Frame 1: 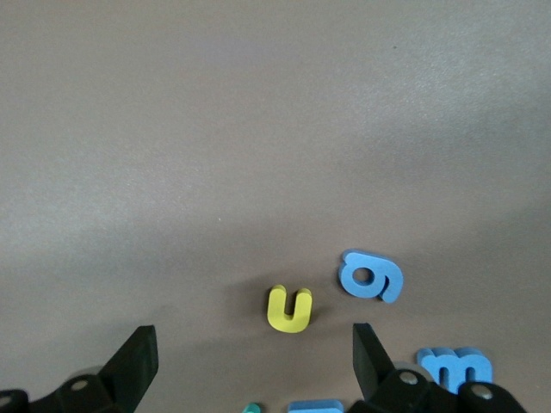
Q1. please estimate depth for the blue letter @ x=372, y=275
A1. 18.4 cm

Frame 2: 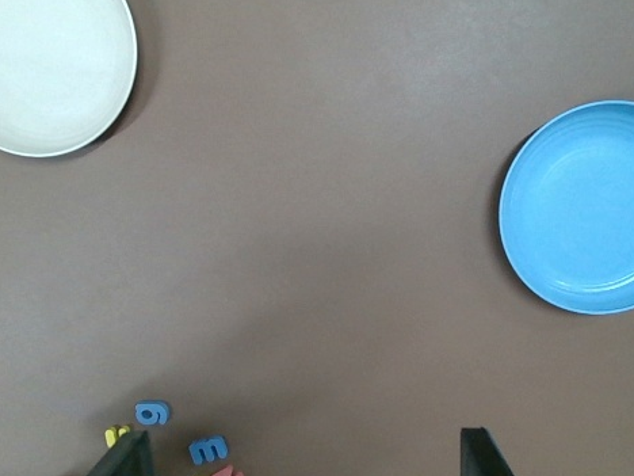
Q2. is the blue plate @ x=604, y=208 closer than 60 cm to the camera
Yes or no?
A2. Yes

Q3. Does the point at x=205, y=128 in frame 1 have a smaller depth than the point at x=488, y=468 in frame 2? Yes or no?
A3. No

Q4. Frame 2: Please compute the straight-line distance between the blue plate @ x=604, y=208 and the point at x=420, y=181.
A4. 17.8 cm

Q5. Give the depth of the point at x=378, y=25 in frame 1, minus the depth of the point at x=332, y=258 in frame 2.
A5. -34.6 cm

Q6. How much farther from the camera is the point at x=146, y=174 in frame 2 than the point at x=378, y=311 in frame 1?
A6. 33.2 cm

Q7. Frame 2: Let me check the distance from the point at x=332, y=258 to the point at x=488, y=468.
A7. 40.0 cm

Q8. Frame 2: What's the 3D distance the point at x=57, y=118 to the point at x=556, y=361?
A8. 54.7 cm

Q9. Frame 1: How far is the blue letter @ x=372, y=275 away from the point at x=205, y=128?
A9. 12.4 cm

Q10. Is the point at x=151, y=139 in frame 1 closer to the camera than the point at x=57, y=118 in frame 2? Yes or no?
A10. Yes

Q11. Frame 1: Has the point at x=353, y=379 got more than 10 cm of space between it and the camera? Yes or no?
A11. Yes

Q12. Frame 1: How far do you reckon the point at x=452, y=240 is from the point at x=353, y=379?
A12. 9.9 cm

